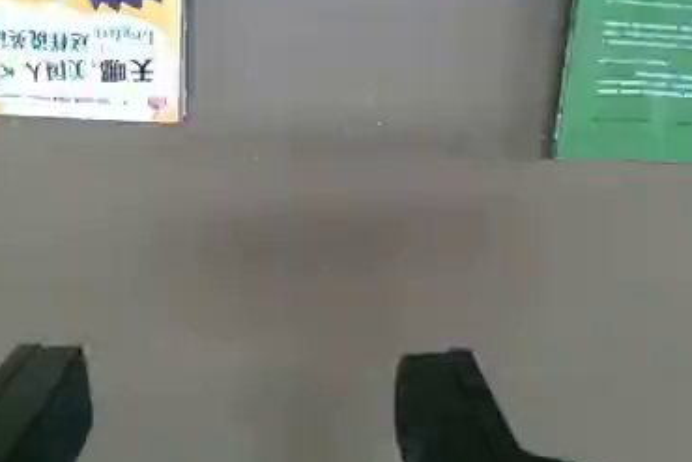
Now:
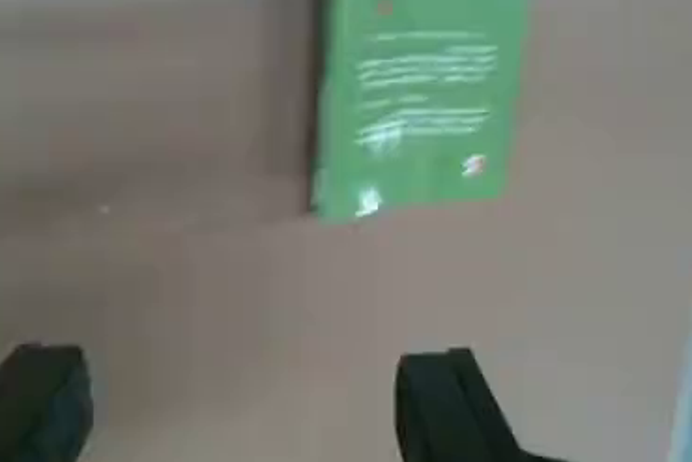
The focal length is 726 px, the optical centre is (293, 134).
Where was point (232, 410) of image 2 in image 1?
[462, 322]
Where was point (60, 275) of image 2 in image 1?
[338, 173]
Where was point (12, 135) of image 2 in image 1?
[317, 57]
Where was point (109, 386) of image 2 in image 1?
[364, 273]
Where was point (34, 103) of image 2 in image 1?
[336, 35]
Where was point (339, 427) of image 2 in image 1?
[560, 366]
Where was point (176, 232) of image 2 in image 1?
[431, 154]
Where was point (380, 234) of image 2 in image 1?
[614, 188]
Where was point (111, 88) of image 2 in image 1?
[393, 29]
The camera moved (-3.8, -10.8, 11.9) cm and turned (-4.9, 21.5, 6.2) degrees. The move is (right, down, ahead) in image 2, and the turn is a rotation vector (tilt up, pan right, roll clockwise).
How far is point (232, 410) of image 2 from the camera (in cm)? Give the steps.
Same point in image 1: (462, 322)
Lens distortion: small
Corrected for the turn = (462, 322) rotated by (4.9, -21.5, -6.2) degrees = (201, 250)
Disparity in y = 250 - 410 = -160 px
Pixels from centre = 250 - 134 = 116 px
Depth = (focal length * move down - pixels from centre * move ahead) / disparity = (726 * (-10.8) - 116 * 11.9) / (-160) = (-7840.8 - 1380.4) / (-160) = -9221.2 / (-160) = 57.6 cm
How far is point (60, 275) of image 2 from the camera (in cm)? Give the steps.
Same point in image 1: (338, 173)
Lens distortion: small
Corrected for the turn = (338, 173) rotated by (4.9, -21.5, -6.2) degrees = (59, 121)
Disparity in y = 121 - 275 = -154 px
Pixels from centre = 121 - 134 = -13 px
Depth = (focal length * move down - pixels from centre * move ahead) / disparity = (726 * (-10.8) - (-13) * 11.9) / (-154) = (-7840.8 - (-154.7)) / (-154) = -7686.1 / (-154) = 49.9 cm
